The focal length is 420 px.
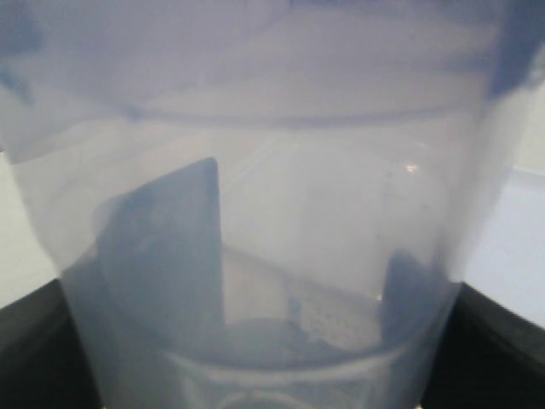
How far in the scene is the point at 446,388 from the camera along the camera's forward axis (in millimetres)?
94

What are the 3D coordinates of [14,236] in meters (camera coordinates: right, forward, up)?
(-0.157, 0.260, -0.031)

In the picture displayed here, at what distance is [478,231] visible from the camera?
0.265 meters

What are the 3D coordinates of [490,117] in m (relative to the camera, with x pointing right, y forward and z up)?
(0.178, 0.344, 0.056)

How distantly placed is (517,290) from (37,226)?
28.4 cm

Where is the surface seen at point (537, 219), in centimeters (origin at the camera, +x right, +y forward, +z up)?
(17.2, 27.3, -2.2)

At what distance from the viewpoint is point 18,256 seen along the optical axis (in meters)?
0.244

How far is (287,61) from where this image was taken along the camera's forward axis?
12.41 inches

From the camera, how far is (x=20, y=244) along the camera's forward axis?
0.831ft

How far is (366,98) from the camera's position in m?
0.325

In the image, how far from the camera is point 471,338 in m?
0.084

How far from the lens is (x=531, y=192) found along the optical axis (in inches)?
11.82

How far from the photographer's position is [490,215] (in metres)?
0.278
